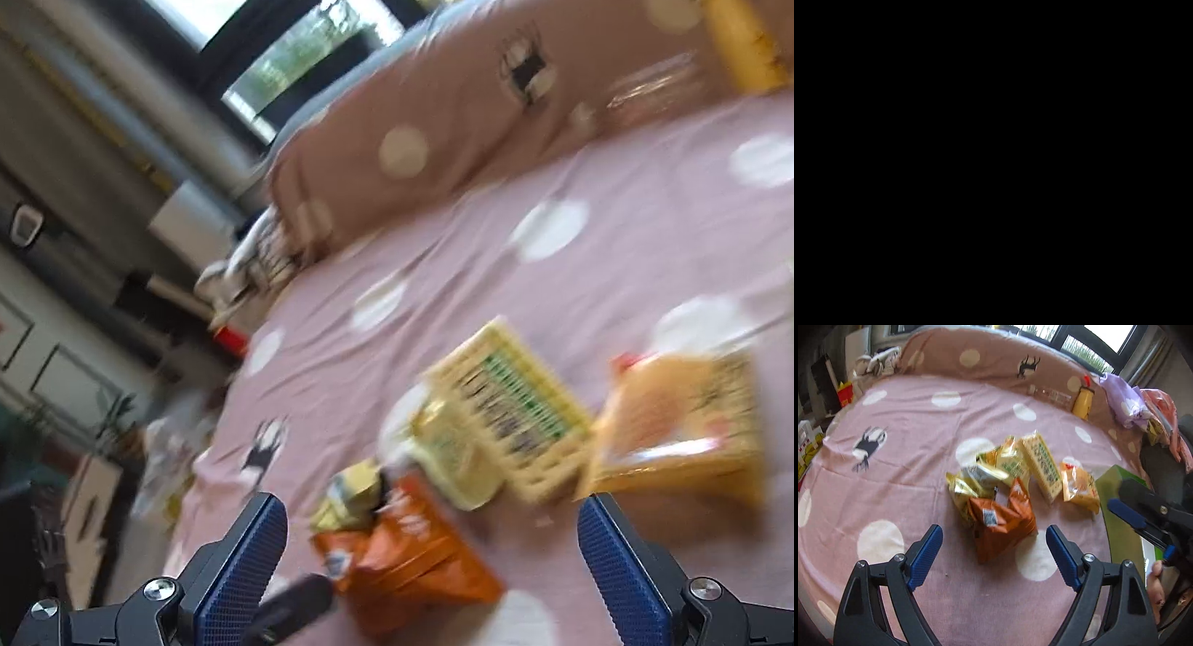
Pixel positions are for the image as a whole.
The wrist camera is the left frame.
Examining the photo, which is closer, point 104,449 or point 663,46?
point 663,46

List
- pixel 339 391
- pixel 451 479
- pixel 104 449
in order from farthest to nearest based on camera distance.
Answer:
pixel 104 449 > pixel 339 391 > pixel 451 479

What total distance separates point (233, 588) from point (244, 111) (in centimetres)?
152.9

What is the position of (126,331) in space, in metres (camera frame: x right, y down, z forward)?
(-1.525, 0.005, 2.196)

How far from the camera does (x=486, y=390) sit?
23.7cm

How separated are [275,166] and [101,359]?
2099mm

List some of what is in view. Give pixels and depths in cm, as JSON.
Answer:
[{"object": "orange-yellow bag", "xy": [680, 441], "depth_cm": 15.6}, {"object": "orange bag", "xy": [401, 565], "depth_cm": 19.3}, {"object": "yellow box", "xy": [509, 418], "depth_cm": 22.4}]

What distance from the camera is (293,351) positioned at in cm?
53.3

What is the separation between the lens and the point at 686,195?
0.282 metres

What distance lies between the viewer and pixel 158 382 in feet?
7.725

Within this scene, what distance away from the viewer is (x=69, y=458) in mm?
1747

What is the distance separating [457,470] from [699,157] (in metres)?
0.321

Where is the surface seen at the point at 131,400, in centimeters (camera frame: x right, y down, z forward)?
(-148.1, 38.3, 215.4)

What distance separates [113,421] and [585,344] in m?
2.462

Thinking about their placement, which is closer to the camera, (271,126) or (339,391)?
(339,391)

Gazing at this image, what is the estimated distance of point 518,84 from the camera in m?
0.470

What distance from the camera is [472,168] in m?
0.557

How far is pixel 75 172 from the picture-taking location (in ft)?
3.953
